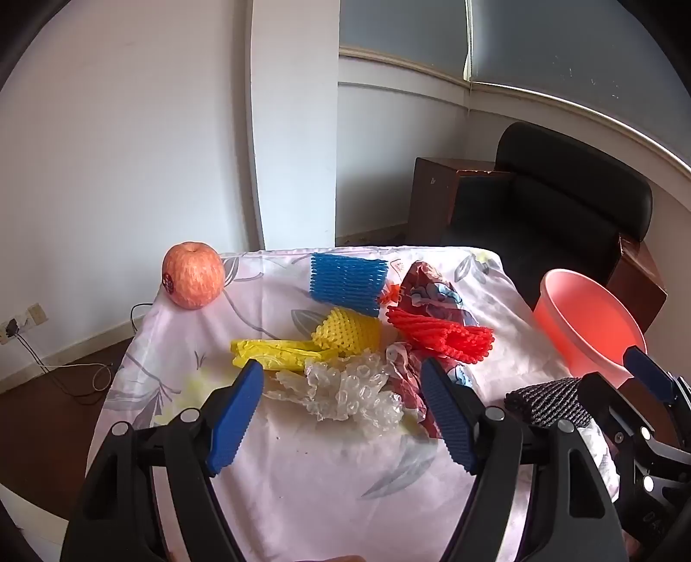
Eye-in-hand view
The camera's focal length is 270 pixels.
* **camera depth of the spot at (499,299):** 0.315 m
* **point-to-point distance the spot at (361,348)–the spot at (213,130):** 0.799 m
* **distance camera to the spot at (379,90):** 0.906 m
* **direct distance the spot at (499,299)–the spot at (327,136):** 0.701 m
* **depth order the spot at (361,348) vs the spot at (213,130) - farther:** The spot at (213,130)
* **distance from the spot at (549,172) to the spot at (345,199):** 0.954 m
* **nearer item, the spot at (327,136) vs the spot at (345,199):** The spot at (327,136)
